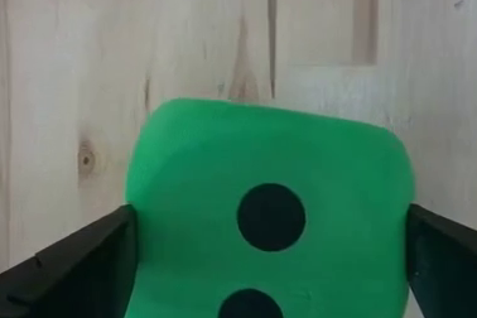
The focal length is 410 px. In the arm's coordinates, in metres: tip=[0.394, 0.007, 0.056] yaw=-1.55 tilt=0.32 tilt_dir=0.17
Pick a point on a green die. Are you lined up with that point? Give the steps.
Green die: at (271, 188)
Spot straight below the gripper: (272, 219)
Gap right in the picture ≈ 0.000 m
Gap up in the picture ≈ 0.010 m
Picture right, in the arm's axes = (cos(yaw), sin(yaw)) = (cos(-1.55), sin(-1.55)) = (0.021, -1.000)
Picture up, in the arm's axes = (-sin(yaw), cos(yaw)) = (1.000, 0.021)
Move = gap right · picture right + gap up · picture up = 0.000 · (0.021, -1.000) + 0.010 · (1.000, 0.021) = (0.010, 0.000) m
Goal = tip + move = (0.394, 0.007) + (0.010, 0.000) = (0.404, 0.007) m
Length of the move = √(0.010² + 0.000²) = 0.010 m
Lined up (within 0.02 m)? 0.010 < 0.02, so yes
